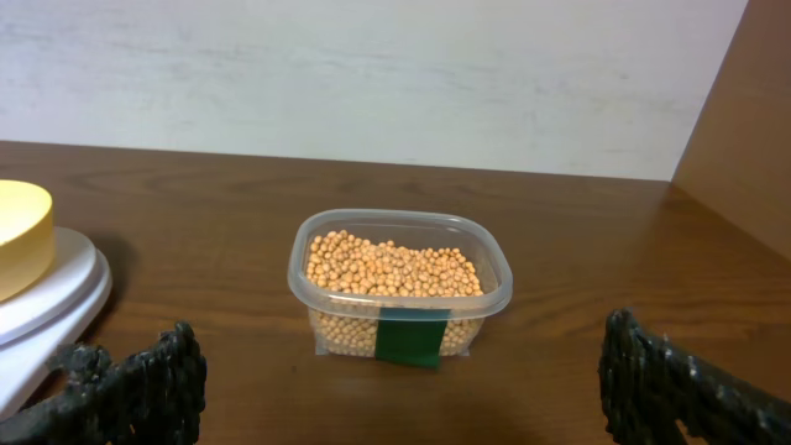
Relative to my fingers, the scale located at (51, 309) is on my left.
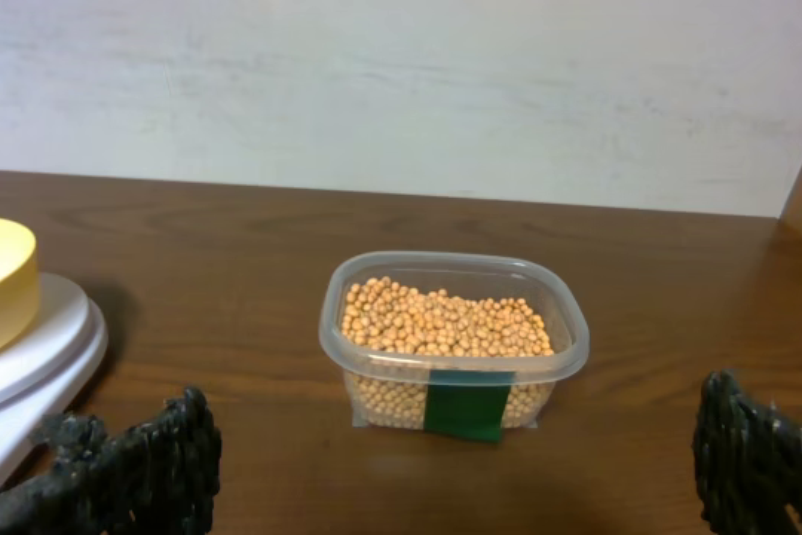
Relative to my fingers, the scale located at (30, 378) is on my left.
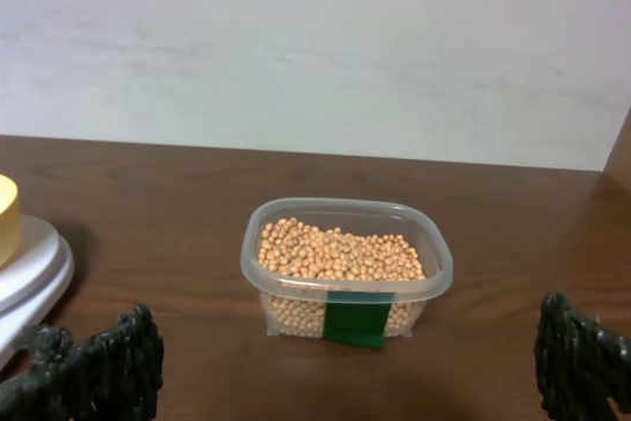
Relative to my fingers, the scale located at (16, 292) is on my left.
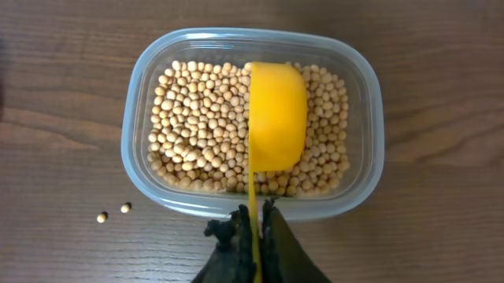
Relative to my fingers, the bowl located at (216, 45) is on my left.
